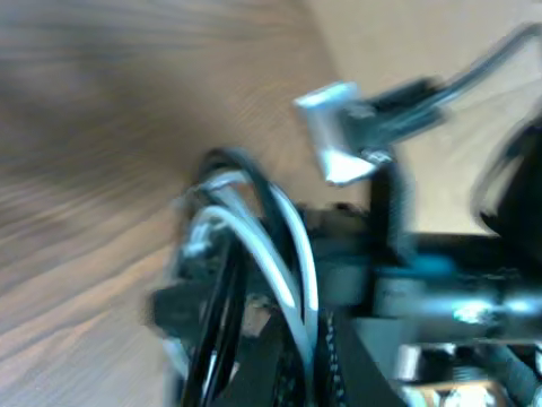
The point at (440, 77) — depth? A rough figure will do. about 0.67 m
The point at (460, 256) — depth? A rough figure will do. about 0.16 m
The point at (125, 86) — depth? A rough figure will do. about 0.37 m
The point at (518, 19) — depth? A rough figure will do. about 0.57 m
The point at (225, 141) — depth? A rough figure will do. about 0.45 m
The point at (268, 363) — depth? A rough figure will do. about 0.07 m
